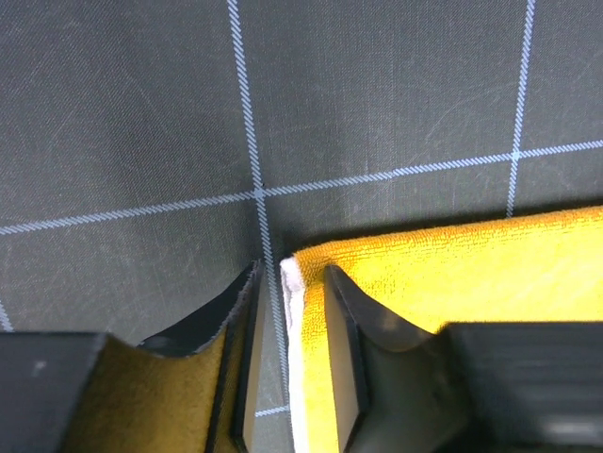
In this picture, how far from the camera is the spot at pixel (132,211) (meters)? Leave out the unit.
0.136
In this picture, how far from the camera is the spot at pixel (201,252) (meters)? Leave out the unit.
0.145
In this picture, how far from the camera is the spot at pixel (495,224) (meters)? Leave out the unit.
0.158
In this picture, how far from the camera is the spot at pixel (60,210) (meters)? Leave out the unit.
0.131
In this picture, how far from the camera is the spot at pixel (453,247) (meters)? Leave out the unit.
0.153
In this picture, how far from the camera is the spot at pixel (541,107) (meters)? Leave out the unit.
0.150
